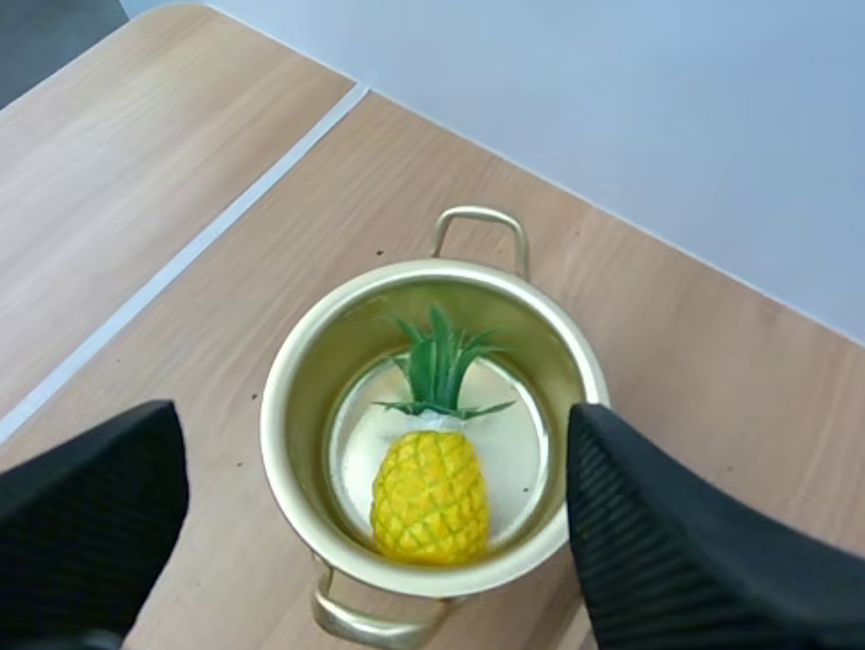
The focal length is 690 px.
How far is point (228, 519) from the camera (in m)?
0.37
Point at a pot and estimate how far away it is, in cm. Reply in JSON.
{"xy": [324, 433], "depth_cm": 37.7}
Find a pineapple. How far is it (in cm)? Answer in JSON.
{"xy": [431, 495], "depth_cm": 31.6}
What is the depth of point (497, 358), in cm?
40.4
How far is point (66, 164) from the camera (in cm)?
50.8
